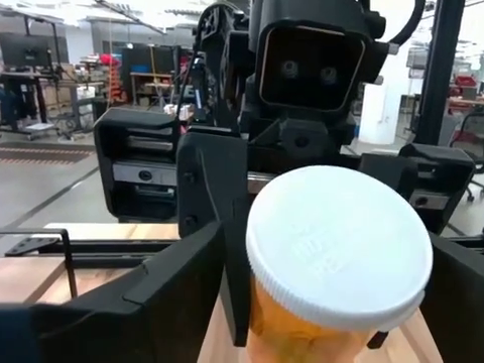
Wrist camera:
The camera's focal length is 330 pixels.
sideways alignment to the white ribbed cap (millimeters; count right as positive) = +1
